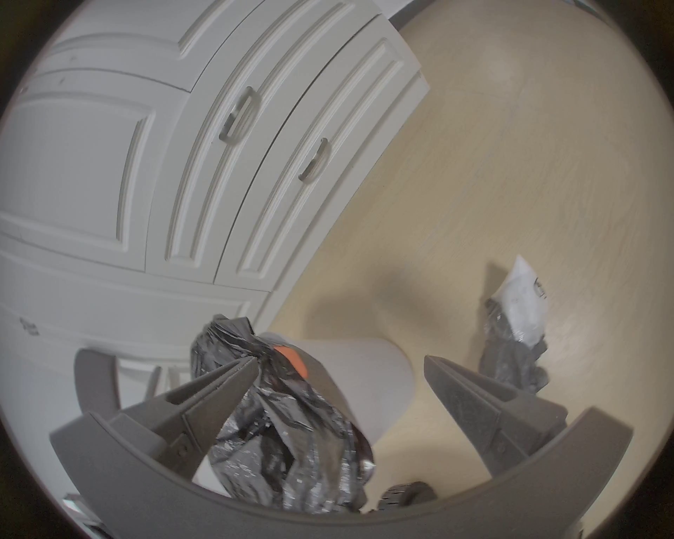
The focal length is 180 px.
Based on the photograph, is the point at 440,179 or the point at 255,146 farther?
the point at 440,179

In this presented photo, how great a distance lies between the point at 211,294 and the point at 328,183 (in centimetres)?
44.6

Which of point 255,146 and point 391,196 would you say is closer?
point 255,146

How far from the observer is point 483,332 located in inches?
9.27

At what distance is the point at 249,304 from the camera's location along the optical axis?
55.7 cm

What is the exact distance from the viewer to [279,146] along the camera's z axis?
31.5 centimetres

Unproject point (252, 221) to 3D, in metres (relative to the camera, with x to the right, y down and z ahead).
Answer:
(-0.195, -0.113, 0.394)

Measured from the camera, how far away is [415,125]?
1.254 feet

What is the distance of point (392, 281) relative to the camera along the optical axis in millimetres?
375

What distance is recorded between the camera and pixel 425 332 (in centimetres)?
30.5

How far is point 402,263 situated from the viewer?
36.5 cm

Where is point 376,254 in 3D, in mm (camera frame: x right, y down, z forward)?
(93, -36, 414)

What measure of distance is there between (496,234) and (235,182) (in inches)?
19.51

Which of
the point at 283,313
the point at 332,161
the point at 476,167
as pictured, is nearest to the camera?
the point at 476,167

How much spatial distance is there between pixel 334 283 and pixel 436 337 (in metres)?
0.29

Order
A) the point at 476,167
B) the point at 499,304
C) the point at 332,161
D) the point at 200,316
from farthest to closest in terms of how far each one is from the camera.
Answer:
the point at 200,316, the point at 332,161, the point at 476,167, the point at 499,304

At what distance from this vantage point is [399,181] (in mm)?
398

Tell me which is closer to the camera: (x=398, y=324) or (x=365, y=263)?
(x=398, y=324)

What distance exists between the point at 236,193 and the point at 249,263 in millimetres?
194

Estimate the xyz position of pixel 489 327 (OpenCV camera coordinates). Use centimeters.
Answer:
(21.3, 8.1, 20.2)

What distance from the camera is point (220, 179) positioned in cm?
29.8

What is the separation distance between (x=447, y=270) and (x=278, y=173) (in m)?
0.39

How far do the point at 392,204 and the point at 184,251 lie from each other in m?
0.50
